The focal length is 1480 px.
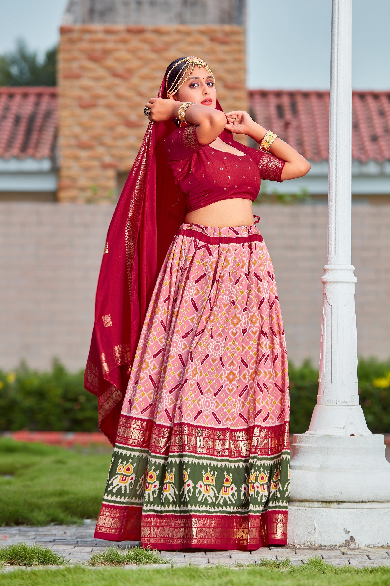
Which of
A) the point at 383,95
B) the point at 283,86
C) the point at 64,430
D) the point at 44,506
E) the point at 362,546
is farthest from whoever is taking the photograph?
the point at 283,86

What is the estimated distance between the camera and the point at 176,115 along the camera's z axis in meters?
6.23

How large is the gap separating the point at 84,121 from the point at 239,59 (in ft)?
6.15

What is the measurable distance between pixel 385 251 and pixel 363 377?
4.93 feet

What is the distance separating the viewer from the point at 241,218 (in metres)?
6.40

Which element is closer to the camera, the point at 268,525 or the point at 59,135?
the point at 268,525

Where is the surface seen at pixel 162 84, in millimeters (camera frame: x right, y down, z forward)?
(-147, -941, 6685)

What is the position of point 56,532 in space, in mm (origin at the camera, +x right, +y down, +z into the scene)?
(-655, 1130, 6979)

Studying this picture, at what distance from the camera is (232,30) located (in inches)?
655

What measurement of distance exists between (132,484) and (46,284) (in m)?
9.67

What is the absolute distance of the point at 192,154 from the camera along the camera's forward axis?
616cm

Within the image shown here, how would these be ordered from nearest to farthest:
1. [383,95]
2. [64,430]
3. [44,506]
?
1. [44,506]
2. [64,430]
3. [383,95]

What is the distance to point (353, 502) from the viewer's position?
5.82 m

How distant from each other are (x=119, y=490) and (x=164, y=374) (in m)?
0.50

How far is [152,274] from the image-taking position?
6524mm

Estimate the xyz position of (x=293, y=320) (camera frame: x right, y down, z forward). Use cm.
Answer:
(103, 29, 1536)

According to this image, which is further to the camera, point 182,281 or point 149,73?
point 149,73

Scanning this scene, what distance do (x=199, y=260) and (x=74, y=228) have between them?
9477 mm

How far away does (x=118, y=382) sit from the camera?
6.30m

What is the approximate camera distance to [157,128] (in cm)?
658

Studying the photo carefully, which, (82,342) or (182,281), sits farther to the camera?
(82,342)

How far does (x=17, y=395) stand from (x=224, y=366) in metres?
8.92

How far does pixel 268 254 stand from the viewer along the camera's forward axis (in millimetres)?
6420
